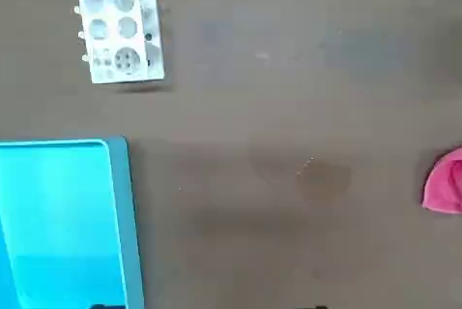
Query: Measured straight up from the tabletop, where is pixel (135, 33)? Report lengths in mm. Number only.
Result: 93
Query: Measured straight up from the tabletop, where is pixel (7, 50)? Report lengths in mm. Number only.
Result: 0
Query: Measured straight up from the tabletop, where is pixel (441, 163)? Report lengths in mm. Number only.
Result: 21
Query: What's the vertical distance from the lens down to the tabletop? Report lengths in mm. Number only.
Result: 559
